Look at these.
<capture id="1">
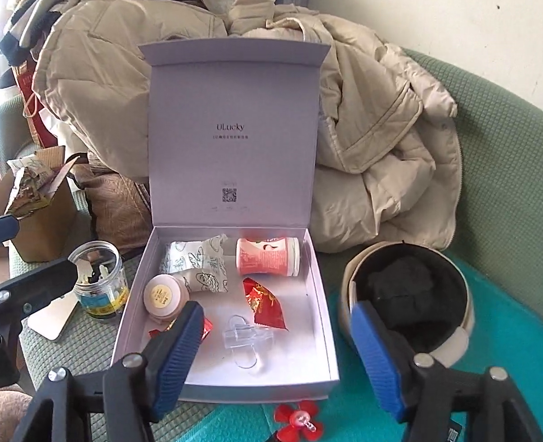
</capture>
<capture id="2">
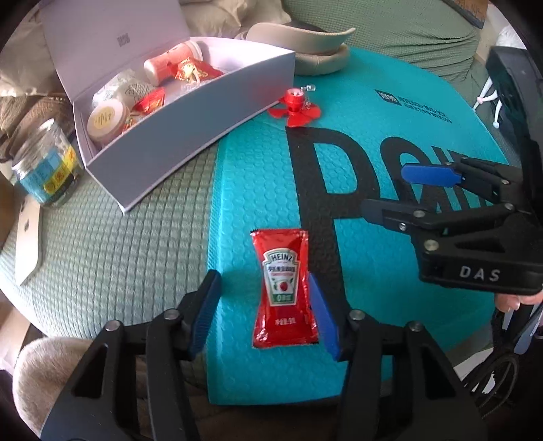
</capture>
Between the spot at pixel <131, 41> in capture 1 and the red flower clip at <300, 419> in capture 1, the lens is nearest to the red flower clip at <300, 419> in capture 1.
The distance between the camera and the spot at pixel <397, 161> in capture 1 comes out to 0.395 m.
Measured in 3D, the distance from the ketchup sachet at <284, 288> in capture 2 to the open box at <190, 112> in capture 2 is 0.141 m.
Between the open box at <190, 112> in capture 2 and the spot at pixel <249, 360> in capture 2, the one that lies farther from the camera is the open box at <190, 112> in capture 2.
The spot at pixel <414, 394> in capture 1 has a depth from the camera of 0.060 m.
